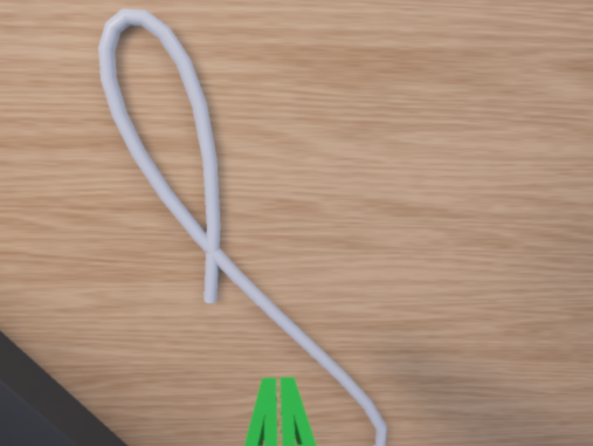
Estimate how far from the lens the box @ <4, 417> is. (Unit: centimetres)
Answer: 20.0 centimetres
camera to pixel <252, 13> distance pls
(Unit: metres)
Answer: 0.165 metres
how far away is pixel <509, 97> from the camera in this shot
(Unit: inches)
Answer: 7.2 inches
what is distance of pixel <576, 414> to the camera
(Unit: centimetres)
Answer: 24.9 centimetres
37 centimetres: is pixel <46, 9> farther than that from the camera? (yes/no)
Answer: No
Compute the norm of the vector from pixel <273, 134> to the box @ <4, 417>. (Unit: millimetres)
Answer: 175 millimetres
